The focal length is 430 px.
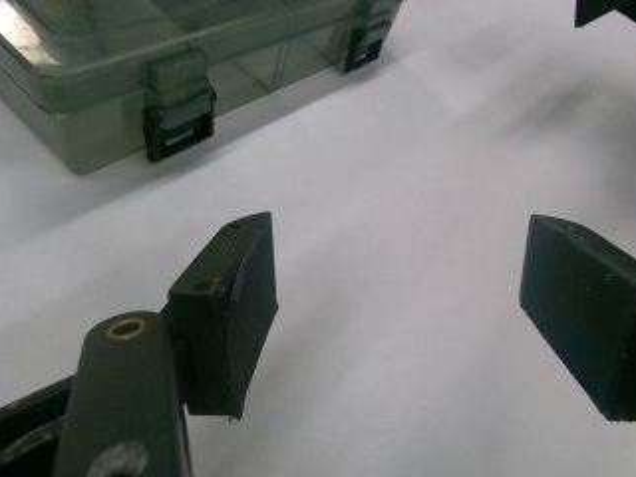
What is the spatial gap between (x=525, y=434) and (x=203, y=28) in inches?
7.14

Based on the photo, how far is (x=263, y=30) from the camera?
16.8 centimetres

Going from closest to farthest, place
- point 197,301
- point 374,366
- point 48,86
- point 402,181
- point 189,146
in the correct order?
1. point 197,301
2. point 48,86
3. point 374,366
4. point 189,146
5. point 402,181

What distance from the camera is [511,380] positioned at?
0.16 metres

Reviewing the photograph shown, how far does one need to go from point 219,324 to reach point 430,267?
121 mm

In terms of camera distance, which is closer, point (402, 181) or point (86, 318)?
point (86, 318)

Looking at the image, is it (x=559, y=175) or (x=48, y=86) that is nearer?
(x=48, y=86)

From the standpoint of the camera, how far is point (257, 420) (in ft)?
0.42

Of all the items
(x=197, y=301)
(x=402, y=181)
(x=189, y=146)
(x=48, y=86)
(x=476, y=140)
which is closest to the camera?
(x=197, y=301)

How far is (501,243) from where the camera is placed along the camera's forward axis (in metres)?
0.19

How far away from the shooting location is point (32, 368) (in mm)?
123

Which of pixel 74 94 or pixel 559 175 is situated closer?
pixel 74 94

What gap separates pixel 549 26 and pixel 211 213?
345 mm

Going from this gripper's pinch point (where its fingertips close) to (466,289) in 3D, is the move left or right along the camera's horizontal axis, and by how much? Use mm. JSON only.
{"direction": "right", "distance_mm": 42}

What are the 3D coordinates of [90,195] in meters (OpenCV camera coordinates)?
(-0.079, -0.015, 0.156)

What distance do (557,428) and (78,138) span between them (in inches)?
7.62

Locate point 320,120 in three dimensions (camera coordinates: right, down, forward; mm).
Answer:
(2, -57, 209)

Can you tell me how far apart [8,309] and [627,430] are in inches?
8.53

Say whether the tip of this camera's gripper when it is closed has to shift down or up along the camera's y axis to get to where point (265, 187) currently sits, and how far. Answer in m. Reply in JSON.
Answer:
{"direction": "up", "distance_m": 0.027}

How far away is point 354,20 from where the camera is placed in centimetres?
21.0

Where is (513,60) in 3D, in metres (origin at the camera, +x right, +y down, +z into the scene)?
(0.141, -0.128, 0.298)

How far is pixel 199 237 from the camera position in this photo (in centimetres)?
15.7

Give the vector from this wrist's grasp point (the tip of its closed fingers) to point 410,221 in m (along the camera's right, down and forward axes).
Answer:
(0.021, -0.014, 0.076)

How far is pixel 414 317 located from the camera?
16.1 cm

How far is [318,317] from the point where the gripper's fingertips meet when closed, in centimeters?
5.0

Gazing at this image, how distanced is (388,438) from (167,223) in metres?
0.10

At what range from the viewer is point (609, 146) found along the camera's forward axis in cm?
26.7
